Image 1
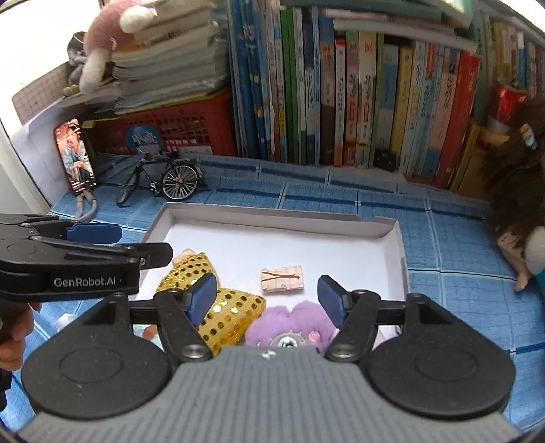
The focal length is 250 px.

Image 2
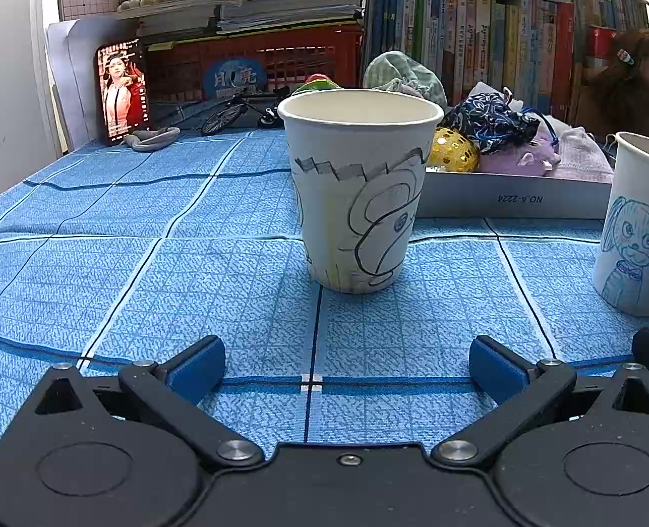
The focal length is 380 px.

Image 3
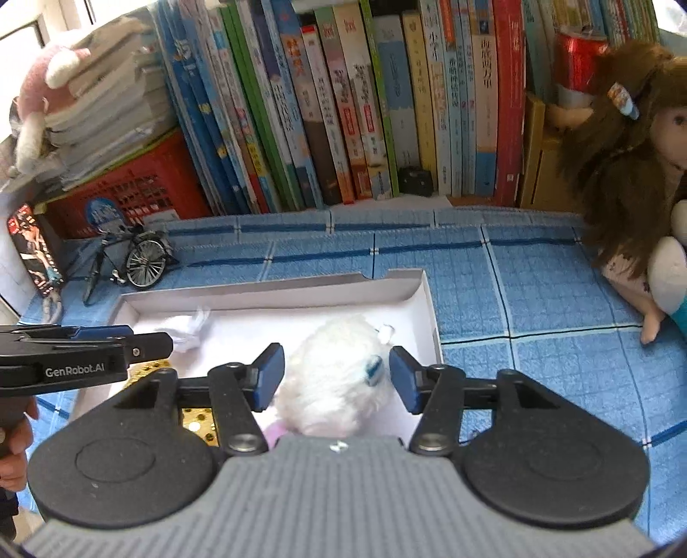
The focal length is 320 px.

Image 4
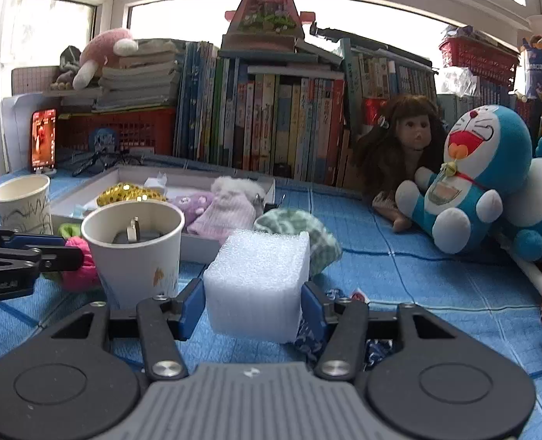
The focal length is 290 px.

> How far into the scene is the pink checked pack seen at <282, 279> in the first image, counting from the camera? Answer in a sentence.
The estimated depth of the pink checked pack seen at <282, 279> in the first image from the camera is 259 millimetres.
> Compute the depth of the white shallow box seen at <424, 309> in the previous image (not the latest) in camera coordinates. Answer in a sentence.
Measured from the camera, the white shallow box seen at <424, 309> in the previous image (not the latest) is 222 millimetres away.
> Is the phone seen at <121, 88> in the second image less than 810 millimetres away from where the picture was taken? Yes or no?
yes
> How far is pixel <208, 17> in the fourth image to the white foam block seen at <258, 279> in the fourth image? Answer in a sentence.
Measured point to point, pixel <208, 17> in the fourth image and the white foam block seen at <258, 279> in the fourth image are 849 millimetres apart.
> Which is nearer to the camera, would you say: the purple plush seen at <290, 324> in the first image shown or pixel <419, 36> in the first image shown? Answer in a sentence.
Checking the purple plush seen at <290, 324> in the first image shown against pixel <419, 36> in the first image shown, the one with less depth is the purple plush seen at <290, 324> in the first image shown.
